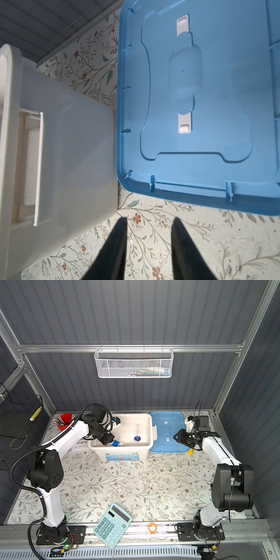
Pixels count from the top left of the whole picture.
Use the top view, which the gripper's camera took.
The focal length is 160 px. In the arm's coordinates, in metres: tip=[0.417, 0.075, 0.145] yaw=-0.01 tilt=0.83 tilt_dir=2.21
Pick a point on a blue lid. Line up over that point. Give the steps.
Blue lid: at (212, 97)
Where the gripper would land: (202, 193)
Offset right in the picture ≈ 0.020 m
Offset up in the picture ≈ 0.114 m
Picture right, in the arm's axes = (cos(yaw), sin(yaw)) = (cos(-0.01), sin(-0.01)) = (1.000, -0.010)
Picture up, in the arm's axes = (-sin(yaw), cos(yaw)) = (0.010, 1.000)
Move = offset right * picture right + offset up * picture up = 0.020 * (1.000, -0.010) + 0.114 * (0.010, 1.000) = (0.021, 0.114) m
New position = tip + move = (0.417, 0.075) + (0.021, 0.114) = (0.438, 0.189) m
Length of the move = sqrt(0.021^2 + 0.114^2) = 0.116 m
Lined up already (within 0.02 m)? 0.116 >= 0.02, so no
